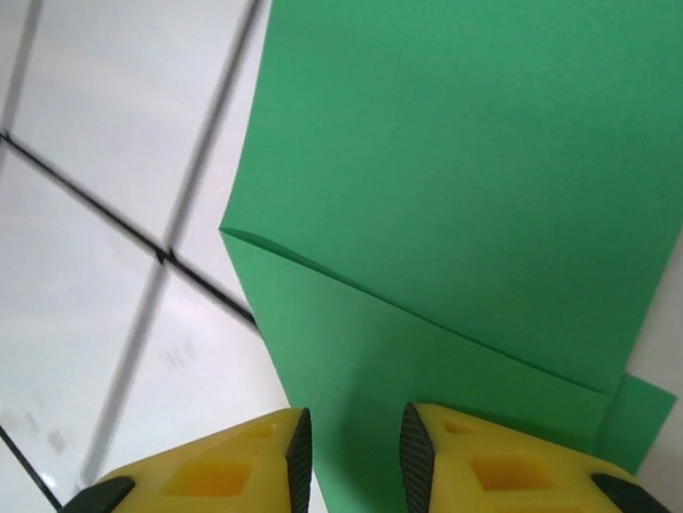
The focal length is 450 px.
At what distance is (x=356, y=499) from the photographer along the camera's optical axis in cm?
9.8

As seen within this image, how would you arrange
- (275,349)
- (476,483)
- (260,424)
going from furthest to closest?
(275,349) → (260,424) → (476,483)

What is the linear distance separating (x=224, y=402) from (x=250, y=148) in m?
0.066

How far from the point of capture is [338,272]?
101 millimetres

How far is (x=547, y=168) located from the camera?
8.1cm

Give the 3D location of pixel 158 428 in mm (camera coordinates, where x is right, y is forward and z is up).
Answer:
(-53, 131, -50)

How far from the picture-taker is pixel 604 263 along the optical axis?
7.6cm

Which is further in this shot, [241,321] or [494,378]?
[241,321]

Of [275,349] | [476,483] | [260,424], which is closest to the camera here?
[476,483]

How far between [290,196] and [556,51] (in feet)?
0.204

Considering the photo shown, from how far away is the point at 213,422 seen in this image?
0.121 m

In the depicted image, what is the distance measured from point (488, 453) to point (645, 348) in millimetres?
33

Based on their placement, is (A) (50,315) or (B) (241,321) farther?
(A) (50,315)

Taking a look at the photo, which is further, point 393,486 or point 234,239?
point 234,239

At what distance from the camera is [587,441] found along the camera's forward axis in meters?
0.077

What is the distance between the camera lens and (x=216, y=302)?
0.121 metres

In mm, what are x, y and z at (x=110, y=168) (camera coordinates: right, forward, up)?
(-72, 143, 28)

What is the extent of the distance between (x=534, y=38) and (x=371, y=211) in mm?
45

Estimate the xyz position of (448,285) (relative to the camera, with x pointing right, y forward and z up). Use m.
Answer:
(0.021, 0.089, -0.006)

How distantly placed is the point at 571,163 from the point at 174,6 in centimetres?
11.5

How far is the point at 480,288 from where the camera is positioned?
86 mm

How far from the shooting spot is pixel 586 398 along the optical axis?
0.252 feet

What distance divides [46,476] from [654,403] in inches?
7.33
